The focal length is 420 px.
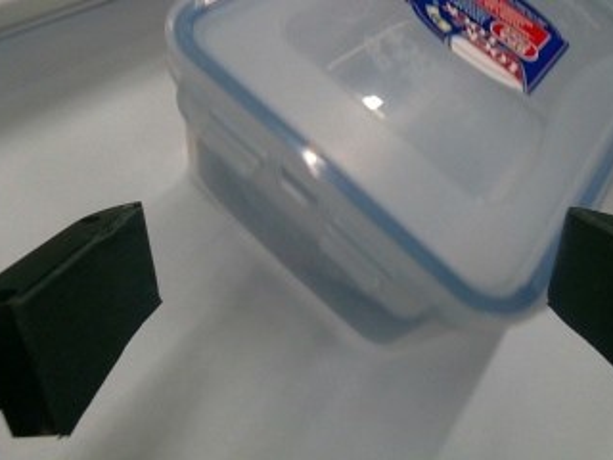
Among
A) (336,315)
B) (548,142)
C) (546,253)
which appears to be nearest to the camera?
(546,253)

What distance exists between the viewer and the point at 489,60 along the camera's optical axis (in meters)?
0.135

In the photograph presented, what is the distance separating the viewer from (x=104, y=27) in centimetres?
19.3

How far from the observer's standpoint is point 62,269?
0.215ft

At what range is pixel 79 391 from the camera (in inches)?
2.71

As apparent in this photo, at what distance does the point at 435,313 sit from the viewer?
10.3cm

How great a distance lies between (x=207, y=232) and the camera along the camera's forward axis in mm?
158

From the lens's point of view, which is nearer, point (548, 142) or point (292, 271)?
point (548, 142)

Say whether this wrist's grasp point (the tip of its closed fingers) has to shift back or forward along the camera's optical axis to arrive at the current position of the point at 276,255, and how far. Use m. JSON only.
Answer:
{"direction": "forward", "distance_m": 0.052}

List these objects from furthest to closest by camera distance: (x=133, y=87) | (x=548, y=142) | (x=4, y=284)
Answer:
(x=133, y=87) → (x=548, y=142) → (x=4, y=284)

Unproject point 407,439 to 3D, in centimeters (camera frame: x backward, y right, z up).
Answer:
(-13.8, 3.4, -7.1)

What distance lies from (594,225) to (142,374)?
127 mm

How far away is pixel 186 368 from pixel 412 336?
3.22 inches

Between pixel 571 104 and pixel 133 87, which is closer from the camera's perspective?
pixel 571 104

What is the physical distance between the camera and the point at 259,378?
0.137 m

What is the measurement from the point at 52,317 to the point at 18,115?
135mm

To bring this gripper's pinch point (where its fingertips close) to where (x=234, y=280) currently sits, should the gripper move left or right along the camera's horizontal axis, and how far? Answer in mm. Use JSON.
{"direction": "left", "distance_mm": 35}

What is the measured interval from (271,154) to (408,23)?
69 millimetres

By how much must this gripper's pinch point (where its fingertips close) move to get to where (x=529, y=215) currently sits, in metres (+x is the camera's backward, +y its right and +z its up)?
(-0.003, 0.051, -0.001)

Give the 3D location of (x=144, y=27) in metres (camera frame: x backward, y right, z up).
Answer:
(-0.199, -0.077, 0.096)

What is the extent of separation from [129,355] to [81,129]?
0.092 meters

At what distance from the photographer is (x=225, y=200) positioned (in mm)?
164

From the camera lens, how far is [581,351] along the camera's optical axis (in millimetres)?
171

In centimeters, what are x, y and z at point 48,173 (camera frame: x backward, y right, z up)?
(-15.5, -9.4, 2.1)

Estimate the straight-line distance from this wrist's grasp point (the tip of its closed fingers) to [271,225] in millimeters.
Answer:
59

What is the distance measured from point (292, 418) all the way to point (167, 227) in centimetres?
8.0
